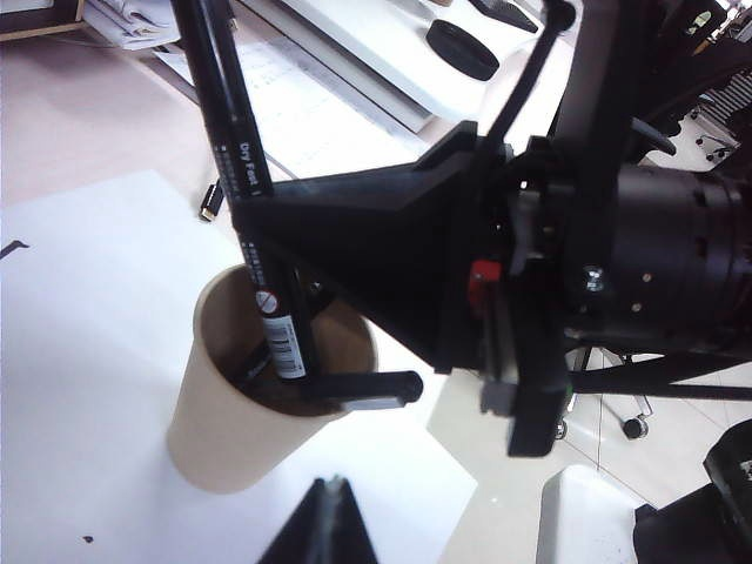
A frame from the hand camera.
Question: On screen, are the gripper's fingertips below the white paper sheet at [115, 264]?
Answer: yes

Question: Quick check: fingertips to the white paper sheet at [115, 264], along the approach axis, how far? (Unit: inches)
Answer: 7.9

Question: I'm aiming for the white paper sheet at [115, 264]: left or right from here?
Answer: left

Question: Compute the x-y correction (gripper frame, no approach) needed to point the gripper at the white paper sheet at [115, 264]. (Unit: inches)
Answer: left: 5.7 / down: 2.3

